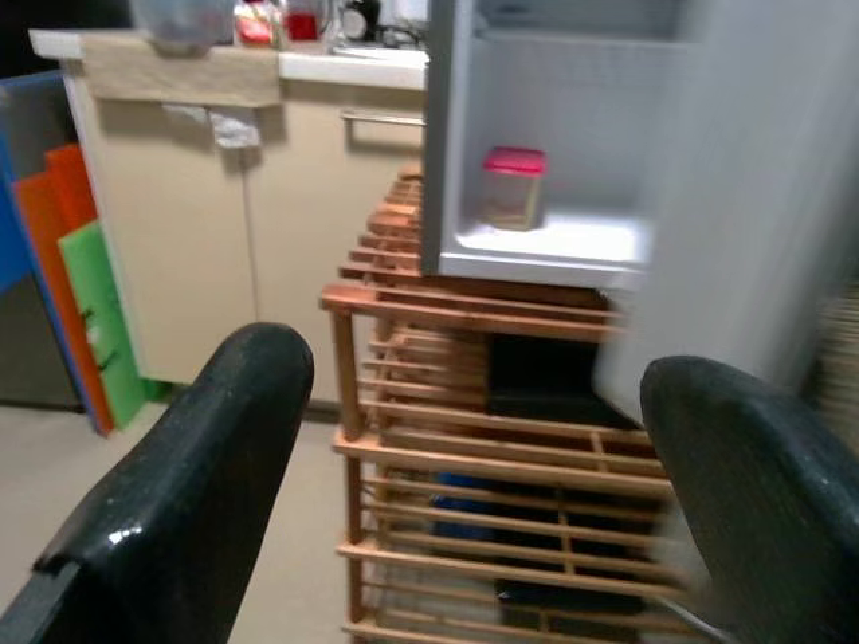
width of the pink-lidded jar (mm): 60
